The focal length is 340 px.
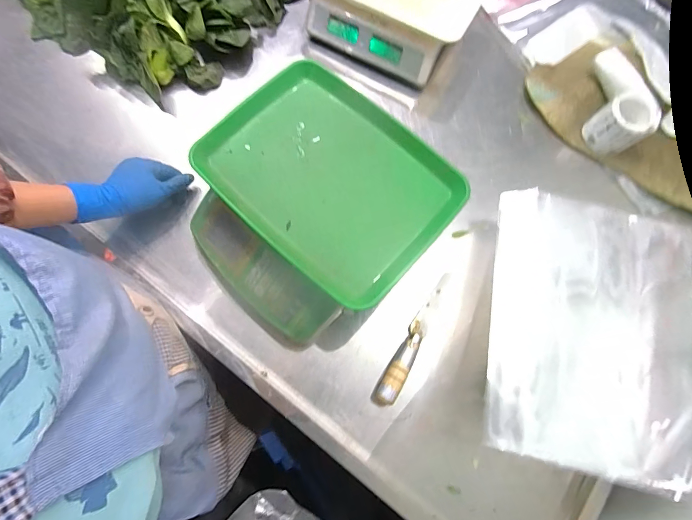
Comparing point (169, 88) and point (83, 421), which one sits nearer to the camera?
point (83, 421)

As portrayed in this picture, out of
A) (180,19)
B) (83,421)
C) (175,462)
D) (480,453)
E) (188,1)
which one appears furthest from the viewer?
(180,19)

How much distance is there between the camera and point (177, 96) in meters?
0.58

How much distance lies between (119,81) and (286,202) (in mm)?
402

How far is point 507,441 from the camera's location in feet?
1.14

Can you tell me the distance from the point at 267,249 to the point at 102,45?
0.44 metres

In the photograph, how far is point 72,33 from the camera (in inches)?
21.21

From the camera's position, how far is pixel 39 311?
22.3cm

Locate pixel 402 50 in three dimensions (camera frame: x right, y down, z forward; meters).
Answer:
(0.090, -0.335, 0.549)

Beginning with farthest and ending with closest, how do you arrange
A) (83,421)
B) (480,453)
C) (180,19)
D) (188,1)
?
(180,19)
(188,1)
(480,453)
(83,421)

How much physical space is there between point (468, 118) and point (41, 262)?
587mm

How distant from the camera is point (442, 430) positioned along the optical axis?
17.63 inches

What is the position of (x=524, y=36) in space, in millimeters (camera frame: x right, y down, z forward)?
(322, -402, 617)

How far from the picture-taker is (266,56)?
0.61m

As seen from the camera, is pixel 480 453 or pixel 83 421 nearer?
pixel 83 421

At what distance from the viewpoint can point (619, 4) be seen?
2.105 feet

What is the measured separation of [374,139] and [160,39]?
0.38 m

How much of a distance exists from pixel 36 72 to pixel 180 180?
1.114ft

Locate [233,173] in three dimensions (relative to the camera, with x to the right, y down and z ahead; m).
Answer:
(-0.138, -0.106, 0.421)

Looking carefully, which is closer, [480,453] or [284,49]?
[480,453]

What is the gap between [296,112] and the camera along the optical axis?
0.45m

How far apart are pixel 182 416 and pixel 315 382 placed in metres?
0.16

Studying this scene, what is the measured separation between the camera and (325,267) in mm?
394
